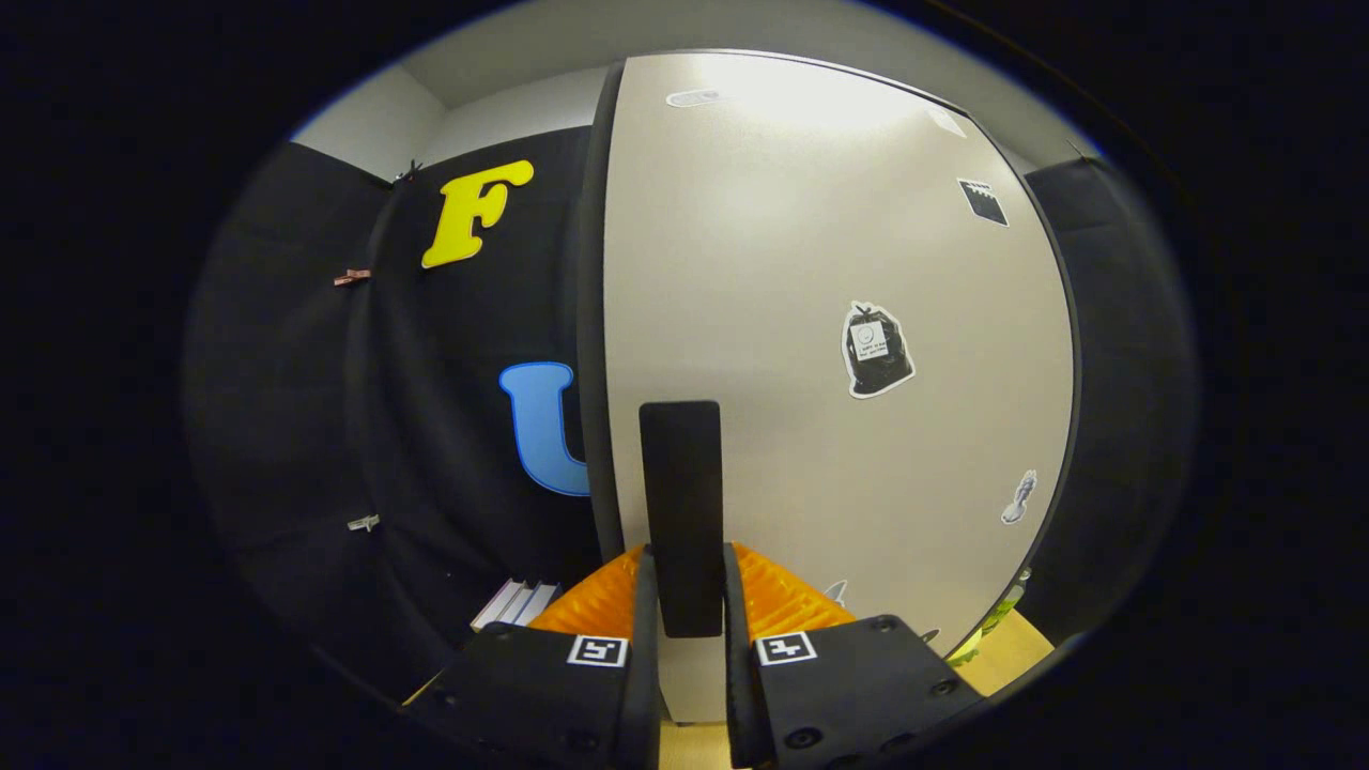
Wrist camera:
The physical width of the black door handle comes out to 0.030 meters.
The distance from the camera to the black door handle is 0.132 meters.
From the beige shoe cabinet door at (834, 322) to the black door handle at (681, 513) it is 0.120 meters.
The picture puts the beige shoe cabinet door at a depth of 0.154 meters.
